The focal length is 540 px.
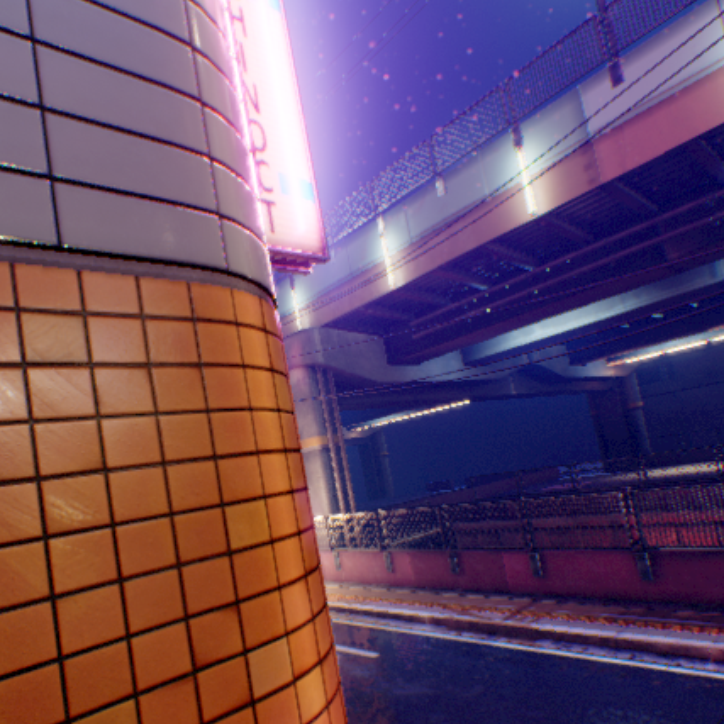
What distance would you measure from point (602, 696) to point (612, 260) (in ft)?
41.8

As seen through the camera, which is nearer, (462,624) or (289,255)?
(289,255)

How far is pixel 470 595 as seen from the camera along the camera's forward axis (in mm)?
13381

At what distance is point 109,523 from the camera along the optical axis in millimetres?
1765

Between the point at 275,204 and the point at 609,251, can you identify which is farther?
the point at 609,251

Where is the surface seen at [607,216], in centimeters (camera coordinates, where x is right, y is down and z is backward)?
(683, -399, -1695)

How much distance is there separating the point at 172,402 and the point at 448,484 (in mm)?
54107

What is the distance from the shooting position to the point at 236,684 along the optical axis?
1.92 m

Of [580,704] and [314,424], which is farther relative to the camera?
[314,424]

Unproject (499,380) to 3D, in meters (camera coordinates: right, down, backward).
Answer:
(7.66, 1.26, -32.25)

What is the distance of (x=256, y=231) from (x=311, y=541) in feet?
5.20

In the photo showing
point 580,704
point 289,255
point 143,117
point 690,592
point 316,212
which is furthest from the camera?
point 690,592

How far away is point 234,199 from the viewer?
2.66 m

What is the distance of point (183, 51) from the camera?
2625 millimetres

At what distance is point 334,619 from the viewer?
1361 centimetres

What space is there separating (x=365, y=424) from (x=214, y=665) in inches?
2102

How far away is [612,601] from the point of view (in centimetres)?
1135

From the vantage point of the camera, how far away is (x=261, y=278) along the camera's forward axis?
273 cm

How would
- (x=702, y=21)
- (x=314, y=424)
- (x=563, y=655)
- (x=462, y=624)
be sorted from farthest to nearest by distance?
(x=314, y=424)
(x=702, y=21)
(x=462, y=624)
(x=563, y=655)

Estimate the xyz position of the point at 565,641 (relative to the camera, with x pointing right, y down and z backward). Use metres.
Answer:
(3.73, 5.22, -9.97)

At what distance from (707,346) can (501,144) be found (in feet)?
137

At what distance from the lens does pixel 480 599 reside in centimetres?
1294

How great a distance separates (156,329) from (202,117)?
111 cm
